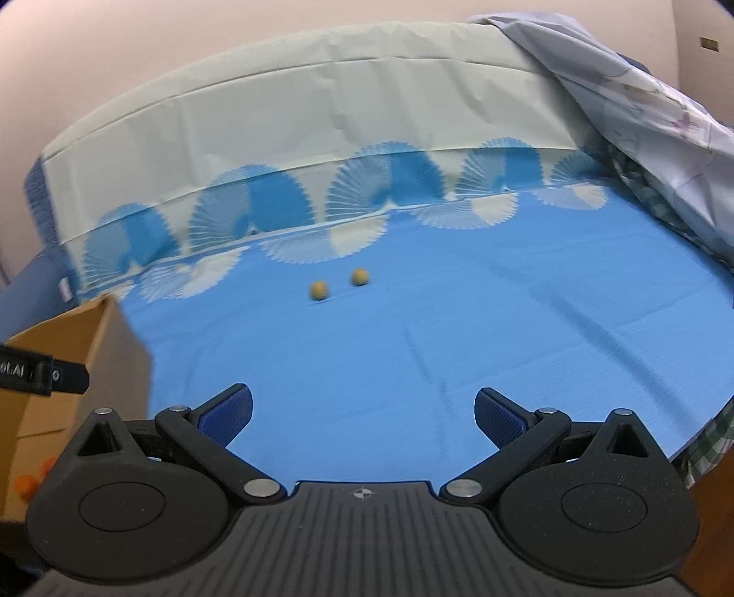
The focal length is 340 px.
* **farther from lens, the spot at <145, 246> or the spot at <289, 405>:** the spot at <145, 246>
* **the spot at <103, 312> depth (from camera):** 16 inches
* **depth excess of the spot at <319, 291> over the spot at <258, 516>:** 19 inches
